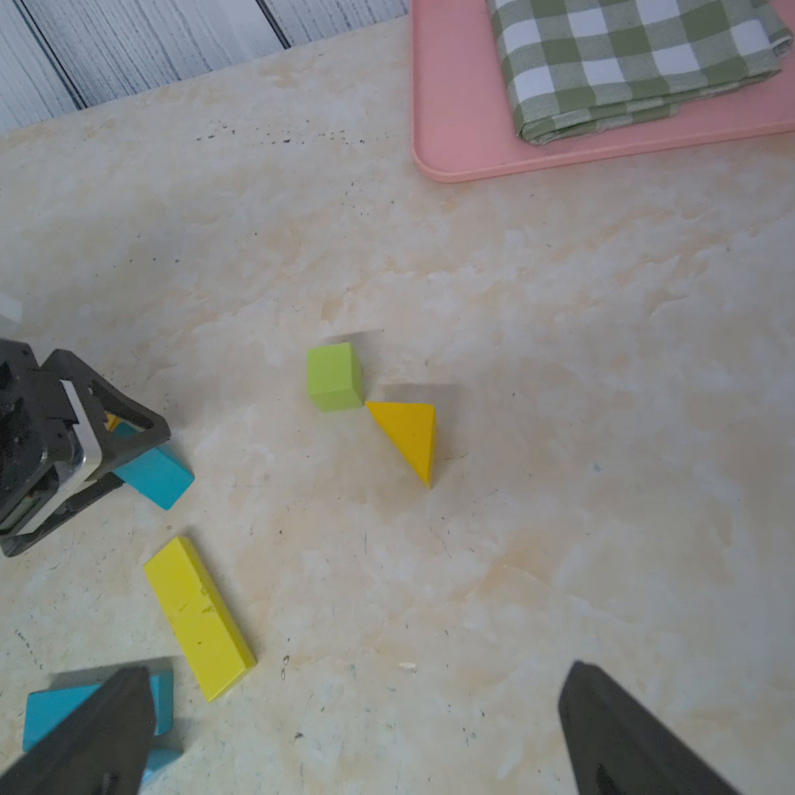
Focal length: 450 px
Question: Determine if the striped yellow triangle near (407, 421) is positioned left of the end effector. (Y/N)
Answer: N

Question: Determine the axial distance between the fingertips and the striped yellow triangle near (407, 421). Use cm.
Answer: 16.0 centimetres

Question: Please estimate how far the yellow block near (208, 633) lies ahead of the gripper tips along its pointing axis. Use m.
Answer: 0.114 metres

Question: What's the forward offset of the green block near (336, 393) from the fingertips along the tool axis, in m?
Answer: 0.188 metres

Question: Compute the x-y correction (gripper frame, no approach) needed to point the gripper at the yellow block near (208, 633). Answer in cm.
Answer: Left: 8.9 centimetres, down: 12.6 centimetres

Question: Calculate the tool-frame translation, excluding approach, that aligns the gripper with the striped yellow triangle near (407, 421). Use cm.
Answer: Right: 2.4 centimetres, down: 2.3 centimetres

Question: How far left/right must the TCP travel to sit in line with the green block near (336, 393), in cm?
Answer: Left: 1.7 centimetres

